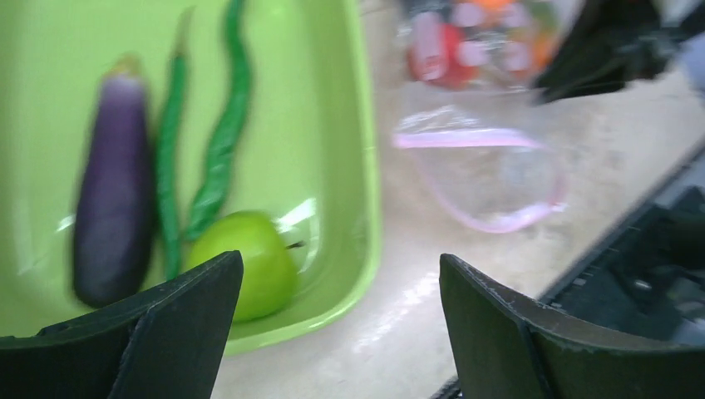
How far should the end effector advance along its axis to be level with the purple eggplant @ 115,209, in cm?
7.3
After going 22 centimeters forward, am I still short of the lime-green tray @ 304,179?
no
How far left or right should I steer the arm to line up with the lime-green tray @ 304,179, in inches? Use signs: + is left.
1.6
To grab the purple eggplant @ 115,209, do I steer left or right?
left
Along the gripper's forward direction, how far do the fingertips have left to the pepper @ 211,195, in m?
0.110
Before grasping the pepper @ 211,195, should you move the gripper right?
no
